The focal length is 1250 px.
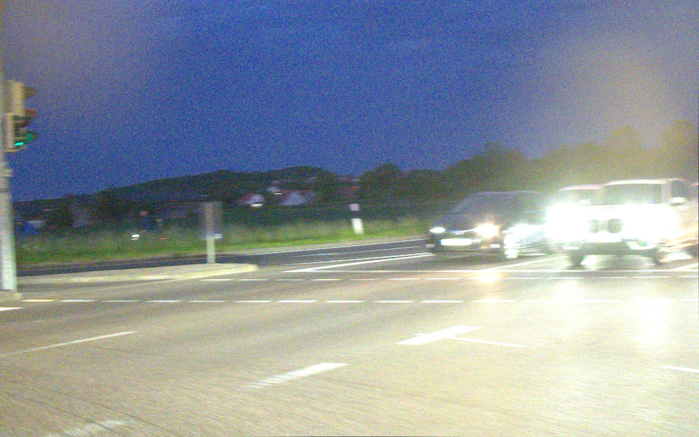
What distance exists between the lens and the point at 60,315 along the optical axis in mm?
16645

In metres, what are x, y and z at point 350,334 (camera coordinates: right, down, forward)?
(0.04, 1.32, 13.75)

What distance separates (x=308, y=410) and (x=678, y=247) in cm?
1619

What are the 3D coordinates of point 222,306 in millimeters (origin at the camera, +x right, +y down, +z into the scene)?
(-1744, 1285, 17393)

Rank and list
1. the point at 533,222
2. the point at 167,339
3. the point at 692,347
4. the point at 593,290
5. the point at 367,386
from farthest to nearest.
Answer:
the point at 533,222
the point at 593,290
the point at 167,339
the point at 692,347
the point at 367,386

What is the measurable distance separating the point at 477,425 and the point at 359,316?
294 inches

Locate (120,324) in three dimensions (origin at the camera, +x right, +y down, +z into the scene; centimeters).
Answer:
(-278, 135, 1534)

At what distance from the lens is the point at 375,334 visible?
13.6 meters

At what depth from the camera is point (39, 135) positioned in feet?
66.2

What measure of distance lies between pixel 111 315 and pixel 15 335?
2.22 m

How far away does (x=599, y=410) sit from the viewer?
868 centimetres

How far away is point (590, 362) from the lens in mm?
10991

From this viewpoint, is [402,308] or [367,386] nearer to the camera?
[367,386]

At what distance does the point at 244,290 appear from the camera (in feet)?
65.4

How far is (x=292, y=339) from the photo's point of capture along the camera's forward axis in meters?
13.5

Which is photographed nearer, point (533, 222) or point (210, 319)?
point (210, 319)

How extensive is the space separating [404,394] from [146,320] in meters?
6.84

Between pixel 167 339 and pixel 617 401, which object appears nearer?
pixel 617 401

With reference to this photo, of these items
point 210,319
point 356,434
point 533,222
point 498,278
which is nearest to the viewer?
point 356,434

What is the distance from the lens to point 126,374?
1114 cm

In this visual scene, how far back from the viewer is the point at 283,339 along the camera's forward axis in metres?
13.5

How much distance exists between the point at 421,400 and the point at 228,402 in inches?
57.8

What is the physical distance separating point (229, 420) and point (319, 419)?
624 mm
